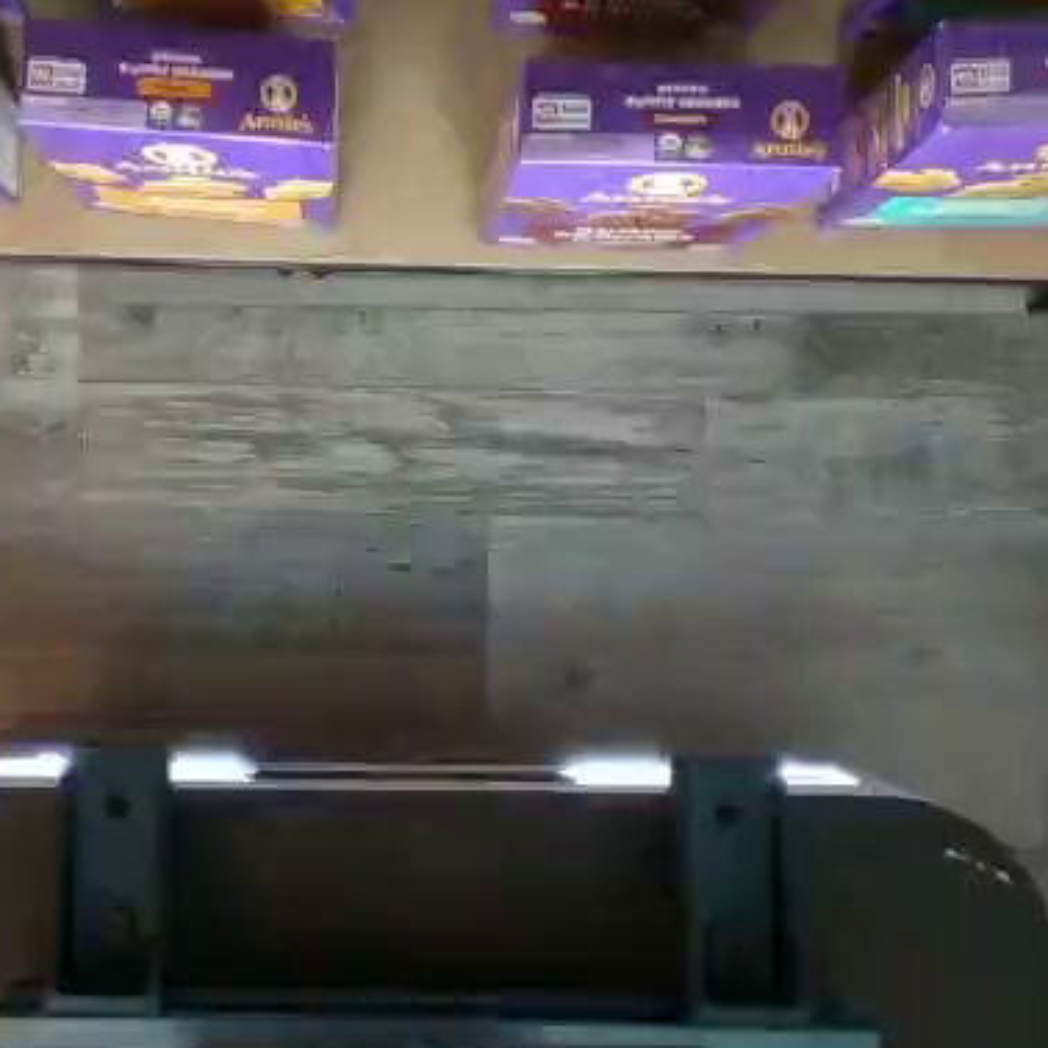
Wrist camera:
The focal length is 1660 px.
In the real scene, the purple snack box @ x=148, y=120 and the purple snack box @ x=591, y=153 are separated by 0.194 meters, point to point.
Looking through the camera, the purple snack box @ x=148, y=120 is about 0.735 meters away.
